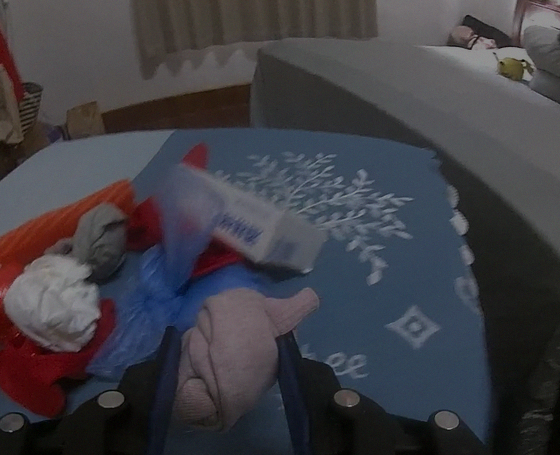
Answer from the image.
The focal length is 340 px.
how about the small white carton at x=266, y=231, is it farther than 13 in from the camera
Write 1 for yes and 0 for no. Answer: 0
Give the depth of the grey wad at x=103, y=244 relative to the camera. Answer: Approximately 7.6 in.
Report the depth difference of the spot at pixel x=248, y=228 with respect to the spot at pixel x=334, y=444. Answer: 4.8 in.
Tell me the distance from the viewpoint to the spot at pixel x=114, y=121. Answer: 74.7 in or so.
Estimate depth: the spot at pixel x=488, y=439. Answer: The camera is 4.9 in from the spot at pixel x=488, y=439.
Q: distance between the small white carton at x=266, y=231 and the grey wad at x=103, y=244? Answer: Somewhere around 4.1 in.
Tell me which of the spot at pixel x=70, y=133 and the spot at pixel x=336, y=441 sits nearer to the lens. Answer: the spot at pixel x=336, y=441
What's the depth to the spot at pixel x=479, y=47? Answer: That's 76.9 in.
